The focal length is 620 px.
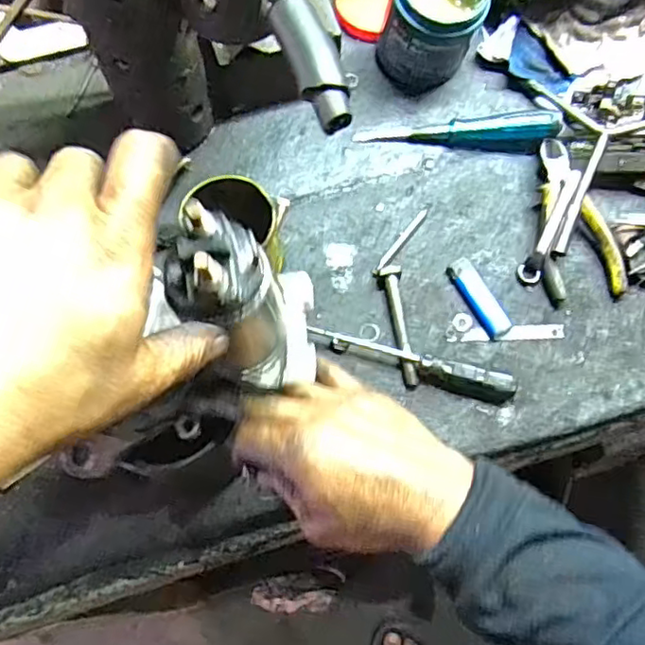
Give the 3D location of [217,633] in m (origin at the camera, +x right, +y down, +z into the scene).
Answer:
(-0.194, 0.571, 1.136)

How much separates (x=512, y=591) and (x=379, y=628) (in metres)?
0.949

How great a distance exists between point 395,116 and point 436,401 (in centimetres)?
29.1

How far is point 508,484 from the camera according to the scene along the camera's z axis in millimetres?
340

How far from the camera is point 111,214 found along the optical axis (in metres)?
0.234

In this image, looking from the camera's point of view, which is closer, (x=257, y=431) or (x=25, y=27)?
(x=257, y=431)

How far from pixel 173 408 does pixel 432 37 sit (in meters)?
0.405

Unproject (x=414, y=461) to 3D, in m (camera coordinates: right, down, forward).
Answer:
(0.053, 0.080, 0.355)

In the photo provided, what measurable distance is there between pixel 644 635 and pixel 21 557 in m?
0.450

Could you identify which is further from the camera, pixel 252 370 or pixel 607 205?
pixel 607 205

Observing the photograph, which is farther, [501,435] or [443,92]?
[443,92]

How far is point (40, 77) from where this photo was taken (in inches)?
25.05

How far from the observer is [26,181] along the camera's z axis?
0.810ft

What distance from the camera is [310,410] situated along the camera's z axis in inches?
14.66

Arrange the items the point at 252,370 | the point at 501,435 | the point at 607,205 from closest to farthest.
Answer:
the point at 252,370, the point at 501,435, the point at 607,205

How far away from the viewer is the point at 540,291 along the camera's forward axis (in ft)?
1.842

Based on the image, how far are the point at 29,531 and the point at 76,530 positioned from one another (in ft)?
0.119

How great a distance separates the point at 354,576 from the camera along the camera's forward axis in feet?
3.874

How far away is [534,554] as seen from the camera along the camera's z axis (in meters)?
0.310

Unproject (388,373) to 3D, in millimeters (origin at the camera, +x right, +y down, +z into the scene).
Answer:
(59, 45, 553)

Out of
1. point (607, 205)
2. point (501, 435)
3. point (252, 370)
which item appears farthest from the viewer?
point (607, 205)

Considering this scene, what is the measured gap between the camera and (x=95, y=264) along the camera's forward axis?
0.743 ft

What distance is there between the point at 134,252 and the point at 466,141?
448mm
